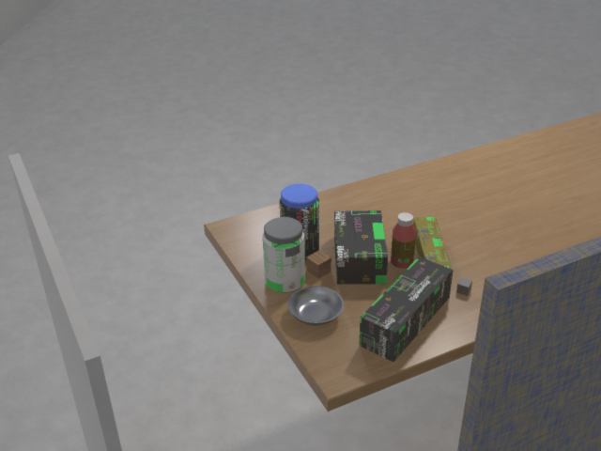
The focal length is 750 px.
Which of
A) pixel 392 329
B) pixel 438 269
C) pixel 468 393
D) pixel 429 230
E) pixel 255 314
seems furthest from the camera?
pixel 255 314

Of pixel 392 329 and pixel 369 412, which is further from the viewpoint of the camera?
pixel 369 412

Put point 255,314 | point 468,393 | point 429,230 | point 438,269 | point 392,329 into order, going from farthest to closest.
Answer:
point 255,314 > point 429,230 > point 438,269 > point 392,329 > point 468,393

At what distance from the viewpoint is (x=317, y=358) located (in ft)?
4.374

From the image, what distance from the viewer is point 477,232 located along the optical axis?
164.0 cm

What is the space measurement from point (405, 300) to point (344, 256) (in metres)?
0.171

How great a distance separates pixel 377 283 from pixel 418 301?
0.532 ft

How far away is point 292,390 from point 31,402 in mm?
768

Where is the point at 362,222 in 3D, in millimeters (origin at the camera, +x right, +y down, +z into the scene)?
(127, -7, 1560)

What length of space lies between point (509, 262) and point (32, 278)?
1803 millimetres

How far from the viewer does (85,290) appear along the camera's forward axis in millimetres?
2633

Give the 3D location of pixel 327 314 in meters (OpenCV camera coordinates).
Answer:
(0.051, 0.168, 1.423)

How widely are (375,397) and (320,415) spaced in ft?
0.570

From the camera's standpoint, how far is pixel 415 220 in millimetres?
1608

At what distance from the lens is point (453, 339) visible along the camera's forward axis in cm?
136.7

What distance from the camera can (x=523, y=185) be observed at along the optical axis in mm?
1796

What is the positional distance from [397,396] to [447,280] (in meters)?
0.889

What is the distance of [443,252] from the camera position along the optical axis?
4.966 feet

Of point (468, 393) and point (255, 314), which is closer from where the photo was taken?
point (468, 393)

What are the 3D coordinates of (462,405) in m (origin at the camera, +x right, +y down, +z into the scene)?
(0.469, 0.521, 2.179)

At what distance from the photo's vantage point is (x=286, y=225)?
143.9cm

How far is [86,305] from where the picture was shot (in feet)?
8.420

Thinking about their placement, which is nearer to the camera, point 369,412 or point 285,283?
point 285,283
